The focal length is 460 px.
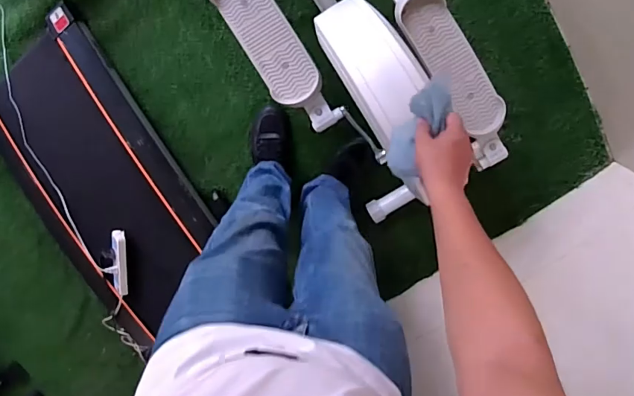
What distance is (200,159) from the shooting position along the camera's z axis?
1364 millimetres

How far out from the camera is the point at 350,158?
4.333 feet

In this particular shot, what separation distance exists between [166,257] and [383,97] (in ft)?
2.839

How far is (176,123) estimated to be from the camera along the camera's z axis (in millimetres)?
1327

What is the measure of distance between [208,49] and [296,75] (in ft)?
1.264

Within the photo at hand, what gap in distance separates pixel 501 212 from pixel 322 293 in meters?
0.883

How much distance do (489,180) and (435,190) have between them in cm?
93.7

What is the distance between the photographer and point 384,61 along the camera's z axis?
30.49 inches

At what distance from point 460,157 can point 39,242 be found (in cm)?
148.3

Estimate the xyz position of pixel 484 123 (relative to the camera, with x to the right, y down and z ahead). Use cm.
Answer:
(39.7, -17.3, 102.4)

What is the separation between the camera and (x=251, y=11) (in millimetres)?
977

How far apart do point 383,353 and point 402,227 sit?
2.562 feet

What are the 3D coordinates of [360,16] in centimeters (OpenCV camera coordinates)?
(8.9, -35.1, 84.0)

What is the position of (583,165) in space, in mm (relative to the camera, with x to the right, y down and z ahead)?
(899, -104, 1353)

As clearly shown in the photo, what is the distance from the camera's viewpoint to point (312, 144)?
51.91 inches

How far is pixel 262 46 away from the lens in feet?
3.270

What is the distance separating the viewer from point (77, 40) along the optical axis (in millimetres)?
1159

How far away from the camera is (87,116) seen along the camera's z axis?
1215 millimetres
